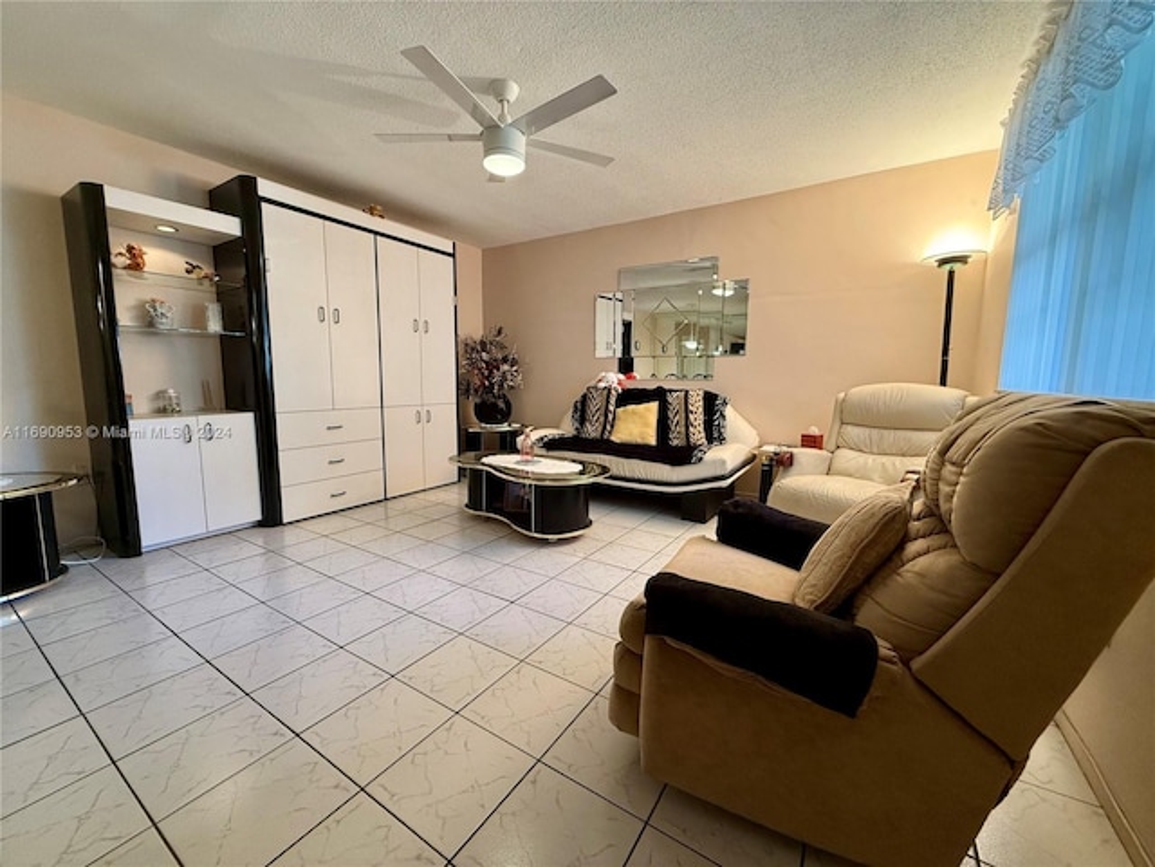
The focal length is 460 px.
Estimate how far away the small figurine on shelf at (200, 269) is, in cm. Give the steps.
Edges: (184, 265), (220, 279)
Physical size: about 26.7 cm
Apparent size = sqrt((220 - 184)^2 + (279 - 265)^2) = 39 px
Distance from the camera = focal length * physical size / apparent size = 460 * 26.7 / 39 = 314.9 cm
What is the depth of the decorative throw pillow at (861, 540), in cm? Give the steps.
Edges: (913, 482), (799, 607)
Physical size: about 41.2 cm
Apparent size = sqrt((913 - 799)^2 + (607 - 482)^2) = 169 px
Distance from the camera = focal length * physical size / apparent size = 460 * 41.2 / 169 = 112.1 cm
